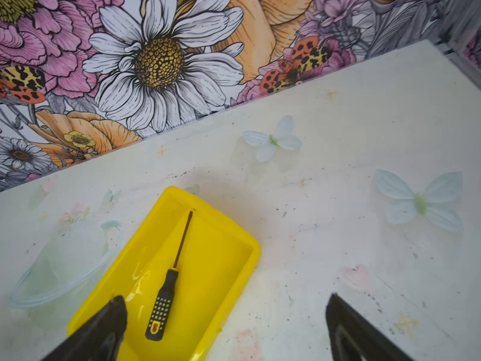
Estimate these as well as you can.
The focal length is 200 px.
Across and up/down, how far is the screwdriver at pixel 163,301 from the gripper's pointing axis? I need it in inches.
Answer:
Shift 3.9 in left and 7.8 in down.
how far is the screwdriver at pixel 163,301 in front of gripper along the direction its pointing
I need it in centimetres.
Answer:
Still 14.0 cm.
